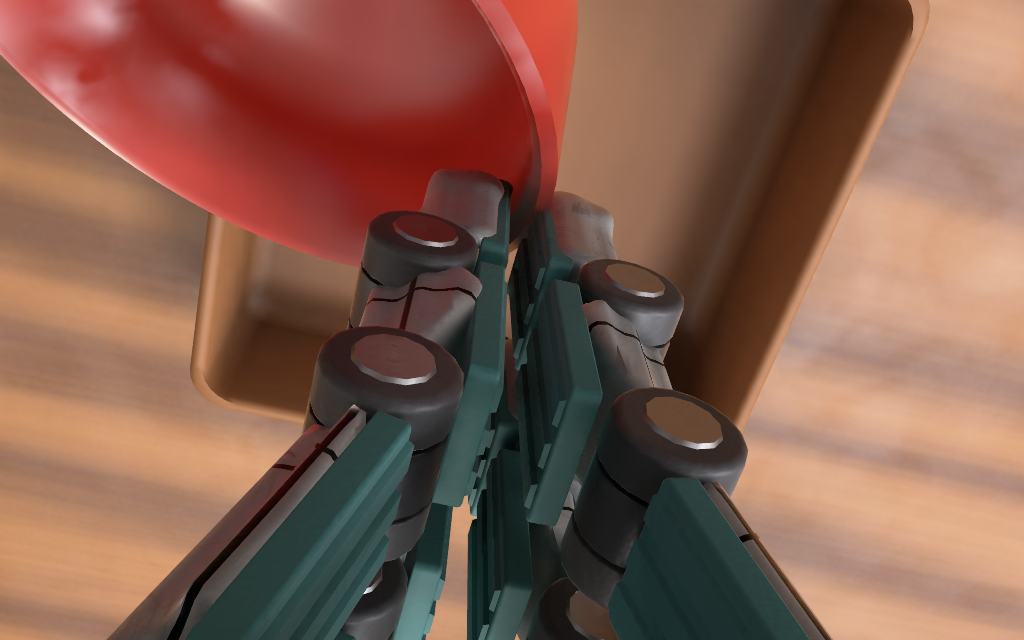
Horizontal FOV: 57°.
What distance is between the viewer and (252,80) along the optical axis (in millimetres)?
196

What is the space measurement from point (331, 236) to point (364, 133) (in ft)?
0.075

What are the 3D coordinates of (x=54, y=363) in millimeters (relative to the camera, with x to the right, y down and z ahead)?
(-140, 13, 290)

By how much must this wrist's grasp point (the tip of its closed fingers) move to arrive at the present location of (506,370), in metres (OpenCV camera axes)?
(0.003, 0.002, 0.008)

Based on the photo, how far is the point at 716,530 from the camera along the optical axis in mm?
86

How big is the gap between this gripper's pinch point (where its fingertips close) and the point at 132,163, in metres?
0.089

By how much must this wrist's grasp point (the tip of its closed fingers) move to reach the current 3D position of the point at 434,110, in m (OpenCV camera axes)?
(-0.012, -0.048, 0.039)

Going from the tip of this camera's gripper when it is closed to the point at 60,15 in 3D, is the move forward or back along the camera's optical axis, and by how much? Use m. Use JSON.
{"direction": "forward", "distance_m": 0.024}

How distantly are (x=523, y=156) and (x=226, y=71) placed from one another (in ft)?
0.242

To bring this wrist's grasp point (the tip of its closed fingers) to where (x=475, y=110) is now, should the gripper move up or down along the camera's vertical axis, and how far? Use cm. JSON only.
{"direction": "up", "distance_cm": 4.6}

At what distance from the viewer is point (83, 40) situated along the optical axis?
178 millimetres

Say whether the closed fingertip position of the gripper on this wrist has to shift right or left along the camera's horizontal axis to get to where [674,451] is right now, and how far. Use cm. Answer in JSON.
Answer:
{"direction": "right", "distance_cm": 2.0}

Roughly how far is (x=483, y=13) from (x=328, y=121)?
0.090 metres

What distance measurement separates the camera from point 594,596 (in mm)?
101

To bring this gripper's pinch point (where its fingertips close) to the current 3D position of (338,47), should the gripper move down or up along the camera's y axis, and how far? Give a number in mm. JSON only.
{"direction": "up", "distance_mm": 62}

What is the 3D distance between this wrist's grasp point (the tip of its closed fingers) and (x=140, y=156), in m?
0.088

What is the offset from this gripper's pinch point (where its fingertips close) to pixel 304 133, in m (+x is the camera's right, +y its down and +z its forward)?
(-0.039, -0.045, 0.047)

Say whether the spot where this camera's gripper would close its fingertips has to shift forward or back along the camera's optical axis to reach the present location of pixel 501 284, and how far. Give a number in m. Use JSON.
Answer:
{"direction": "back", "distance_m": 0.030}

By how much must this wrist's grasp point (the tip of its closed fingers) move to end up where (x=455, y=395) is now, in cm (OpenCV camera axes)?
(-0.2, 0.1, -5.6)

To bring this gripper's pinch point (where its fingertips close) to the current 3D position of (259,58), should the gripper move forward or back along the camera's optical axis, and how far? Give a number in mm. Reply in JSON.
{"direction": "forward", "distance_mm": 45}
